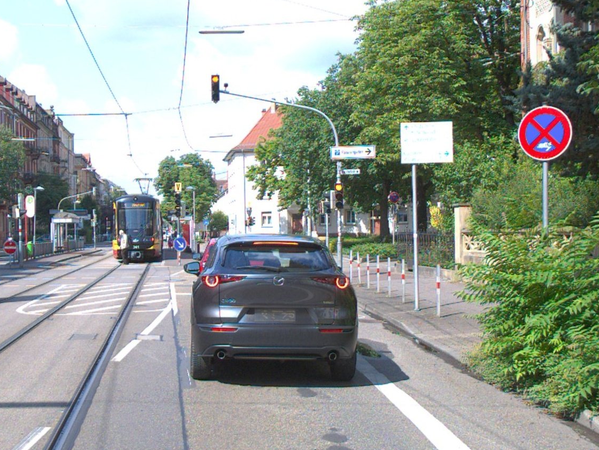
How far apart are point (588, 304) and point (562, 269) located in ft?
2.34

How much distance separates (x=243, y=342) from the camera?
28.0 ft

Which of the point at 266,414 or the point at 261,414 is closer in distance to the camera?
the point at 266,414

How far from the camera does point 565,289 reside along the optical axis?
29.2 feet

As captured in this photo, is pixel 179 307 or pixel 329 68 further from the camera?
pixel 329 68

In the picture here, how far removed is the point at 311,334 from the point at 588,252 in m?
3.02

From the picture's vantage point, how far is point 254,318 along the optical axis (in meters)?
8.33

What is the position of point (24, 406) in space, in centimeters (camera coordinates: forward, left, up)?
(750, 246, -154)

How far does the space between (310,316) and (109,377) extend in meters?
2.30

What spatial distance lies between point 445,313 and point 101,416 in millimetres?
9552

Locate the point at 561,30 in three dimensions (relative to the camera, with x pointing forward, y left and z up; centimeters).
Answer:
(1604, -476, 337)

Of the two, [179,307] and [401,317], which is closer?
[401,317]

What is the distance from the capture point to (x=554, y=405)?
8.02 meters

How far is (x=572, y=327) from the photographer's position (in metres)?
8.22

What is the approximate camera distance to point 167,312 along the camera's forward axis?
16.8 metres

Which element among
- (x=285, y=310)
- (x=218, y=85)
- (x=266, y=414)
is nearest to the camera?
(x=266, y=414)

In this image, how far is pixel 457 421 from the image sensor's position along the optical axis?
7.46 m

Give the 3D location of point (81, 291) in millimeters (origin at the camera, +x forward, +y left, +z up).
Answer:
(22986, 5920, -1724)

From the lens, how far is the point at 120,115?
31.3 m

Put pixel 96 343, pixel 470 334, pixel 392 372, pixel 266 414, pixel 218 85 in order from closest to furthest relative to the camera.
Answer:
pixel 266 414, pixel 392 372, pixel 96 343, pixel 470 334, pixel 218 85

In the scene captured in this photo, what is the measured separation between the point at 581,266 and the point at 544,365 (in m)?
1.01

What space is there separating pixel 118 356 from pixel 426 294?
36.5 ft

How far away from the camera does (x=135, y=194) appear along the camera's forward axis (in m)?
46.9
